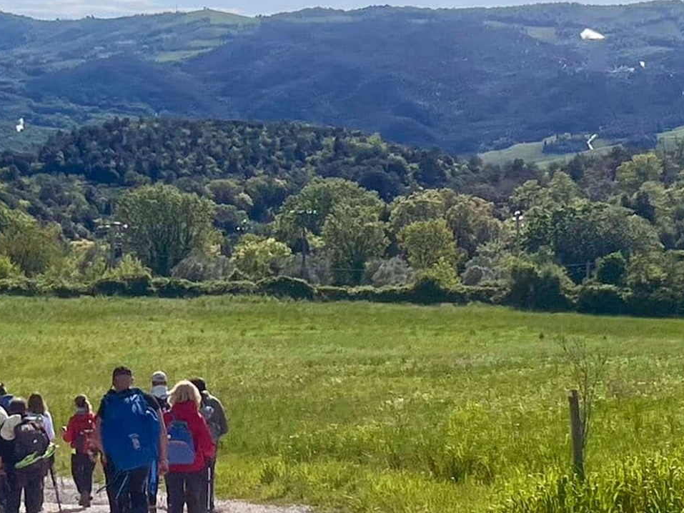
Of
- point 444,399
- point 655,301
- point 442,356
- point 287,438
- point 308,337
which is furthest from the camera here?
point 655,301

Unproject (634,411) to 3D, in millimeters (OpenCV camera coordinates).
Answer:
(4820, 2558, 23243)

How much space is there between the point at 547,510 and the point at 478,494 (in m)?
4.23

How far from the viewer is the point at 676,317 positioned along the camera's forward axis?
7206 centimetres

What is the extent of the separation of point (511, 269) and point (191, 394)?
217 ft

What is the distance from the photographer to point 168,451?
14998 mm

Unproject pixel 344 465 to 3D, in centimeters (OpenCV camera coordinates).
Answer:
(3, 328, 2154)

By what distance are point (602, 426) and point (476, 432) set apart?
6.73 ft

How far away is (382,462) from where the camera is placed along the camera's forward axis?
71.4 feet

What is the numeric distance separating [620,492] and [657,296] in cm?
6238

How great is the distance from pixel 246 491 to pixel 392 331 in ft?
148

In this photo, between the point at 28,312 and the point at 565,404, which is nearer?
the point at 565,404

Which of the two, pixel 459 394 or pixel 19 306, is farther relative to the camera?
pixel 19 306

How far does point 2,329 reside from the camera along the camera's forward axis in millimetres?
64757

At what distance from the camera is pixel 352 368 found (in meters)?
46.0

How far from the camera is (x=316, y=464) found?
22067 mm

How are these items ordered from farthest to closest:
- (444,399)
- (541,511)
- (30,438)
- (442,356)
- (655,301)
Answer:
(655,301), (442,356), (444,399), (30,438), (541,511)

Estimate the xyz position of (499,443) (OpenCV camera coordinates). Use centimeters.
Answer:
(233, 278, 2066)

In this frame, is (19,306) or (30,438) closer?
(30,438)

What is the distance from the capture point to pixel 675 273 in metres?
77.2

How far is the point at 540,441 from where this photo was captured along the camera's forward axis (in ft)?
67.2

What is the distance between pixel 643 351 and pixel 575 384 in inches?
828

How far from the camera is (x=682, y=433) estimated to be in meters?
19.8
